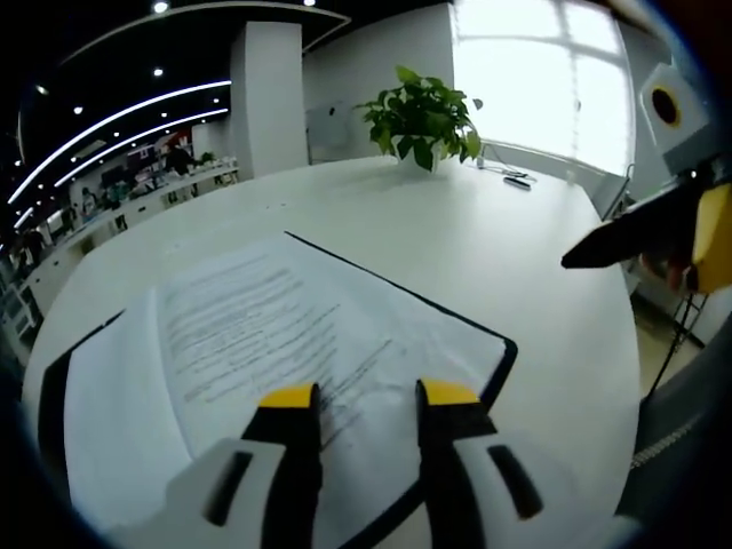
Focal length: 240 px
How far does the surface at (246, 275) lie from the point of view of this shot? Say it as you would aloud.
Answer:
twenty-two centimetres
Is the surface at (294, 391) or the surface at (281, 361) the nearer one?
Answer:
the surface at (294, 391)
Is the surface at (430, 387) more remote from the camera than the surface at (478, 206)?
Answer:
no
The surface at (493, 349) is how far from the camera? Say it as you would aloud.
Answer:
thirteen centimetres
